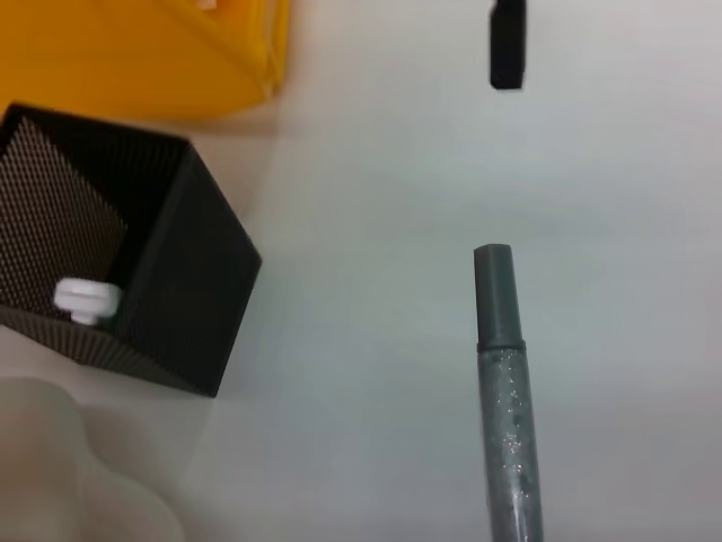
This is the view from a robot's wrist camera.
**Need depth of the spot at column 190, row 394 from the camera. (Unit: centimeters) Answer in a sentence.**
The spot at column 190, row 394 sits 31.7 cm from the camera.

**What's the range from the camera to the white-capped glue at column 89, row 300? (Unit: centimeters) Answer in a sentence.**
In this image, the depth of the white-capped glue at column 89, row 300 is roughly 20.3 cm.

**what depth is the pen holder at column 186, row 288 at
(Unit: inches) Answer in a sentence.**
The pen holder at column 186, row 288 has a depth from the camera of 10.1 in.

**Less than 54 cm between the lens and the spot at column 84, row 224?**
Yes.

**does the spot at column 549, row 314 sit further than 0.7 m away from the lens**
No.

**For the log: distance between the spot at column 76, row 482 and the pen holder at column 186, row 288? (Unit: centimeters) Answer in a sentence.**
Taking depth into account, the spot at column 76, row 482 and the pen holder at column 186, row 288 are 8.8 cm apart.

